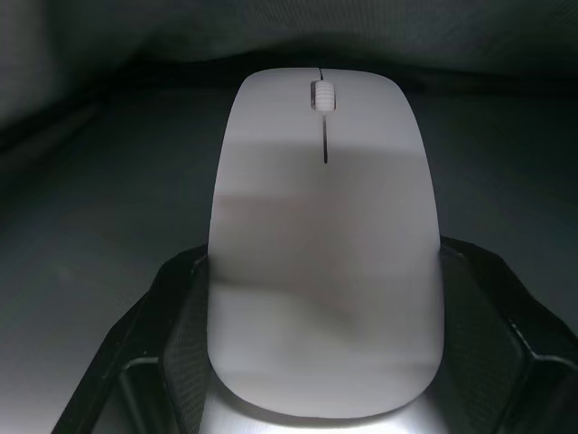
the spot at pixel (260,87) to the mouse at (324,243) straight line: 5.3 cm
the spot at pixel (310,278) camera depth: 7.9 cm
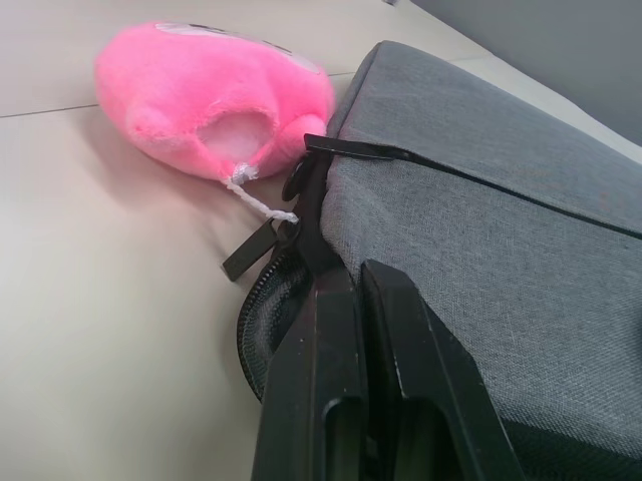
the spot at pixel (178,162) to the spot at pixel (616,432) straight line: 15.7 cm
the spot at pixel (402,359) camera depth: 6.1 cm
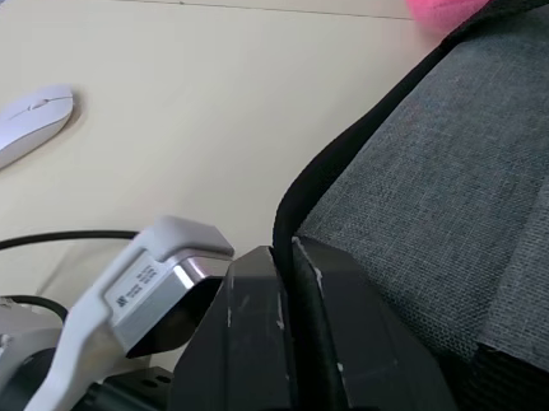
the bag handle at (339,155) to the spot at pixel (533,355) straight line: 6.6 cm
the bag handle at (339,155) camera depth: 12.5 cm
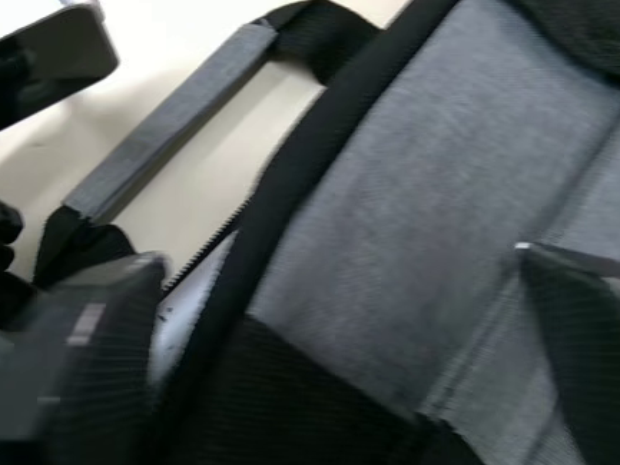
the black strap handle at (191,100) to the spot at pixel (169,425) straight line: 12.4 cm
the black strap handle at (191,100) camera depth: 18.8 cm
